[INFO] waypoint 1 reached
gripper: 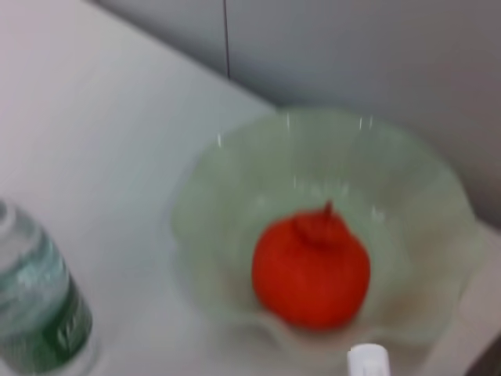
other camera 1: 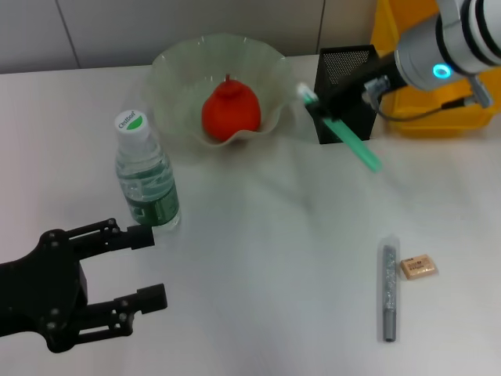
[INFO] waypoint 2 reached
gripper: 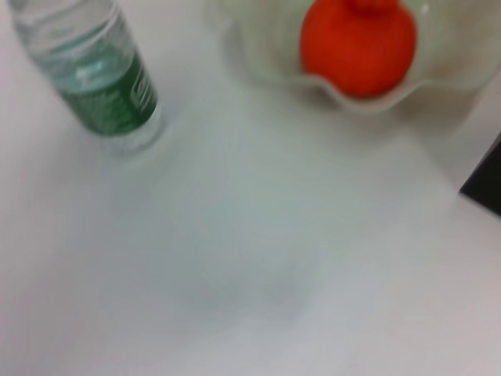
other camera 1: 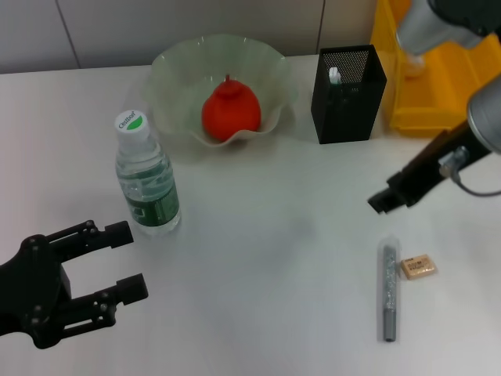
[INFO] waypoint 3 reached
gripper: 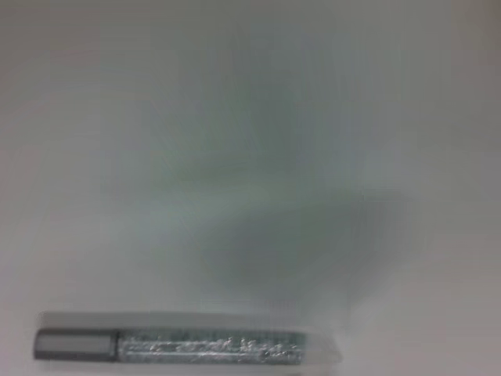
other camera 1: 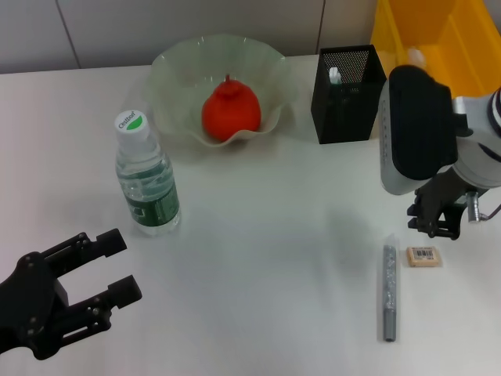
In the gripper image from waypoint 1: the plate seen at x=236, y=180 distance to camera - 390 mm
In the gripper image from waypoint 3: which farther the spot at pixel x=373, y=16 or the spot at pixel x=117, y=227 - the spot at pixel x=373, y=16
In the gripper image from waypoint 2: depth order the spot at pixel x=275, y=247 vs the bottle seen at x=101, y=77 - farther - the spot at pixel x=275, y=247
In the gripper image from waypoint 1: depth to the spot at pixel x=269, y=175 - 406 mm
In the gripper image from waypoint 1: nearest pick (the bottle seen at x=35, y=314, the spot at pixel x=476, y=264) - the bottle seen at x=35, y=314
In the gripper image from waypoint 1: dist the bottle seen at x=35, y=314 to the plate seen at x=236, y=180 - 184 mm
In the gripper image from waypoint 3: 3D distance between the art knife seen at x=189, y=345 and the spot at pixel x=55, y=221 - 78 mm
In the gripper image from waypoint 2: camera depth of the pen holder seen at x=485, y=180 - 298 mm
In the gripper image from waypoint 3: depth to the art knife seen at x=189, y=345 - 199 mm
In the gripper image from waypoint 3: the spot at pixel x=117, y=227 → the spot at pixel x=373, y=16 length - 163 mm
